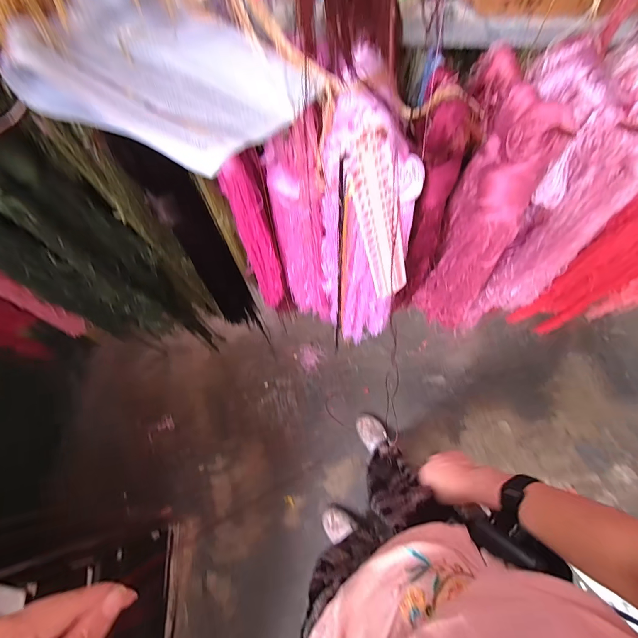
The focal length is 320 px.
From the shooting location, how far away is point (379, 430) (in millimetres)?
1156

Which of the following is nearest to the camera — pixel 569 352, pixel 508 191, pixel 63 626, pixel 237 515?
pixel 63 626

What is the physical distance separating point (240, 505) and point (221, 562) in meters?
0.16

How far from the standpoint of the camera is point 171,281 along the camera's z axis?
80.4cm

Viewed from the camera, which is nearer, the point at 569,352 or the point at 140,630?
the point at 140,630

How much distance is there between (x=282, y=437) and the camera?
1.20m

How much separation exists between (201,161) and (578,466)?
145.4cm

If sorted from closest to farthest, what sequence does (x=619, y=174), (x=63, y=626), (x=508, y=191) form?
(x=63, y=626), (x=508, y=191), (x=619, y=174)

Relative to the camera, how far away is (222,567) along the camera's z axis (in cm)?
104.5

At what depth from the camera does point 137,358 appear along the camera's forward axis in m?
1.28

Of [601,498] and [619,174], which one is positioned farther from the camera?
[601,498]

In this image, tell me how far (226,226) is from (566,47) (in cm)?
64.3

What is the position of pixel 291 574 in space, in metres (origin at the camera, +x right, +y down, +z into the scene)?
(-0.088, 0.824, 1.046)

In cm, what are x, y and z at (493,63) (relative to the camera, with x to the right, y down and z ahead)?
(23.9, -35.0, 44.5)

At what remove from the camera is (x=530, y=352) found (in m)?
1.27

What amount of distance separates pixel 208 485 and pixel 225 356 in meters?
0.47

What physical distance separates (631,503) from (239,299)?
4.789 ft

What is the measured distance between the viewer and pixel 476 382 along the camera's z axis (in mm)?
1290

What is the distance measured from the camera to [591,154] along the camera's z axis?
41.6cm

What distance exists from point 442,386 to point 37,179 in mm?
1262

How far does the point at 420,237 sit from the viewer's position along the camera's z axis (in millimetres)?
539

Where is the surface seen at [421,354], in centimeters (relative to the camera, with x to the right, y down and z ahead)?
(40.8, 14.1, 128.6)

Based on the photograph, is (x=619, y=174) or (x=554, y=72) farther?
(x=619, y=174)
